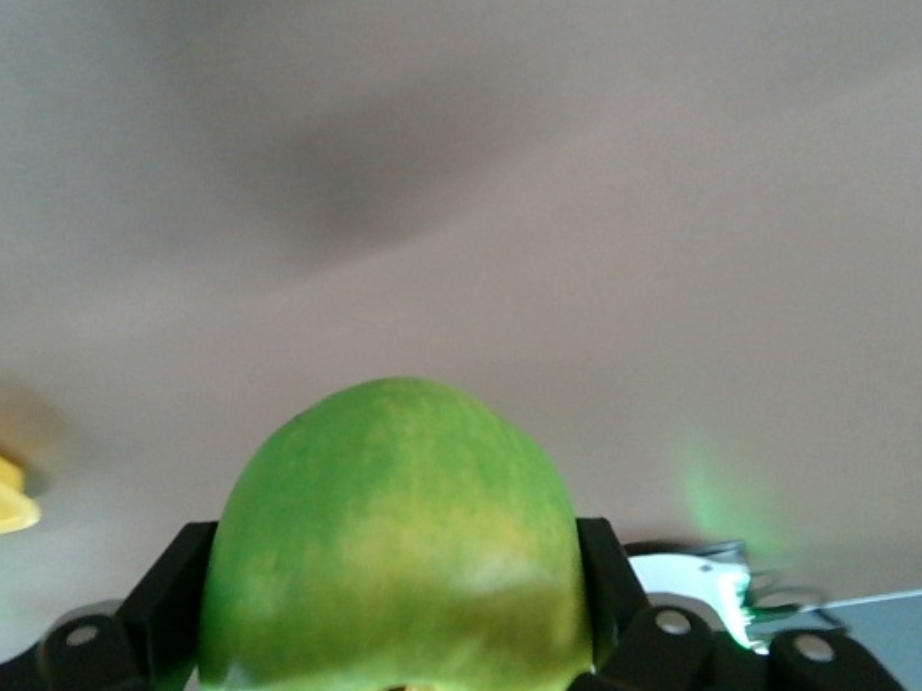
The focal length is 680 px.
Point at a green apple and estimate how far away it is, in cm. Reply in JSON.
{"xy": [397, 556], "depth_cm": 10.7}
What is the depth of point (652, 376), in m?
0.433
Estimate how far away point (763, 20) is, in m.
0.269
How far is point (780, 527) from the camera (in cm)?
59.2
